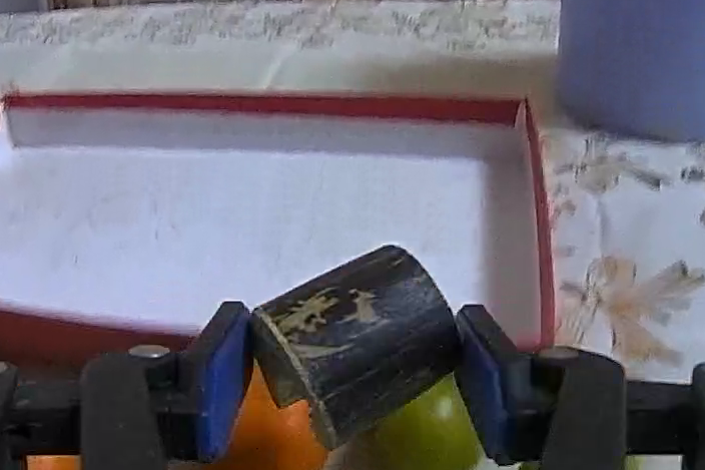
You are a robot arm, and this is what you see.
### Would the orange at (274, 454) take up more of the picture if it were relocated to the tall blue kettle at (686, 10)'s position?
No.

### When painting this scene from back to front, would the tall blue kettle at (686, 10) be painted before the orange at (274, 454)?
Yes.

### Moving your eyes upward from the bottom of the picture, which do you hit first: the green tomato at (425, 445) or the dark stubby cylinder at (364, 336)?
The green tomato.

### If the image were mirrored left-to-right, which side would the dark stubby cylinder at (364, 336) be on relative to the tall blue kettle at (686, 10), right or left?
Right.

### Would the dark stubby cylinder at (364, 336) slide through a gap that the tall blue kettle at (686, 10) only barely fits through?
Yes.

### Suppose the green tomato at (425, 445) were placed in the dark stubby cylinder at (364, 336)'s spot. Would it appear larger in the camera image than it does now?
Yes.

